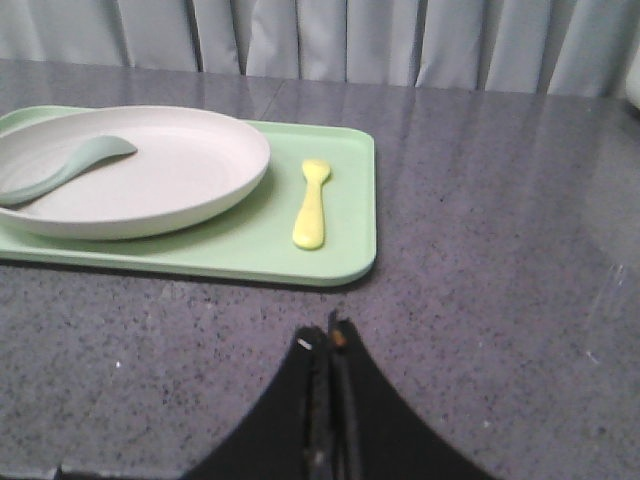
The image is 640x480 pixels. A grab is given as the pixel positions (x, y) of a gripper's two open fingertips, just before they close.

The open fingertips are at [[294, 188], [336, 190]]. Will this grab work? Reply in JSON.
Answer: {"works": true}

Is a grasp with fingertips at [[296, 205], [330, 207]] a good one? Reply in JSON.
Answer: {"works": true}

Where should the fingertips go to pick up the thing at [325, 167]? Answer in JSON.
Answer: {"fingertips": [[291, 202], [335, 205]]}

